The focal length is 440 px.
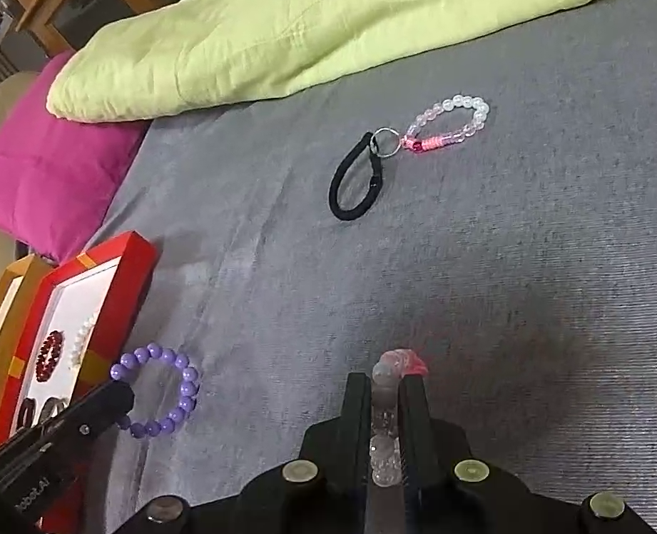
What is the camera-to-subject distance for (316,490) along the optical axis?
0.071 metres

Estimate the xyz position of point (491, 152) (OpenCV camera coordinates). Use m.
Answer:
(0.089, -0.064, 0.225)

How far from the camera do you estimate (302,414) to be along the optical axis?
0.197m

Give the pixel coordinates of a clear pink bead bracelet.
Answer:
(396, 365)

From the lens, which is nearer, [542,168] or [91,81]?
[542,168]

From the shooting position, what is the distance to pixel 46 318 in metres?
0.480

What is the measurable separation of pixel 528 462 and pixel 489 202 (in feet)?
0.415

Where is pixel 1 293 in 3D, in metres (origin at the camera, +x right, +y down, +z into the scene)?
(-0.566, 0.042, 0.600)

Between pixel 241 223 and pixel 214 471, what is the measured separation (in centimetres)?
18.6

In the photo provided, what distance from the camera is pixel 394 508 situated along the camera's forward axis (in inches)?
5.82

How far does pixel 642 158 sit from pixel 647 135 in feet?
0.059

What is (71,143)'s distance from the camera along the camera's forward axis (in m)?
0.544

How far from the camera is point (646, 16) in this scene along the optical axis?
220 millimetres

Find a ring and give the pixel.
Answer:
(161, 390)

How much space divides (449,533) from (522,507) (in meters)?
0.013

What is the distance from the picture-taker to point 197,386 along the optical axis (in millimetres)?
248

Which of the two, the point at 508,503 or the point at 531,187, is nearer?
the point at 508,503

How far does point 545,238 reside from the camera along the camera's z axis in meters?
0.176

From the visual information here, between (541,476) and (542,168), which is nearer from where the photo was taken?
(541,476)
